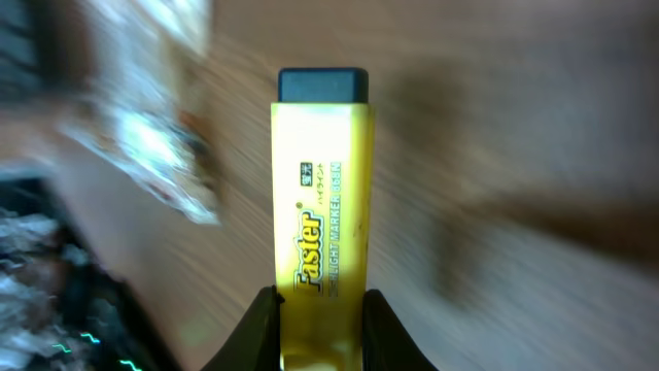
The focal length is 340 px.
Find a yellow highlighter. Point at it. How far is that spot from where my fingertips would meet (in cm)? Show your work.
Where the fingertips would meet: pixel (325, 306), depth ~ 9.5 cm
Yellow highlighter: pixel (323, 127), depth ~ 7.6 cm
Forward = object depth - fingertip depth = 7.6 - 9.5 = -1.9 cm
Right of the fingertips ~ 0.0 cm
Down from the fingertips ~ -4.8 cm
Distance = sqrt(forward**2 + right**2 + down**2) = sqrt((-1.9)**2 + 0.0**2 + (-4.8)**2) = 5.2 cm
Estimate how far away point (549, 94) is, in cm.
9.0
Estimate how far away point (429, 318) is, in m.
0.132
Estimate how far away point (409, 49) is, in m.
0.114
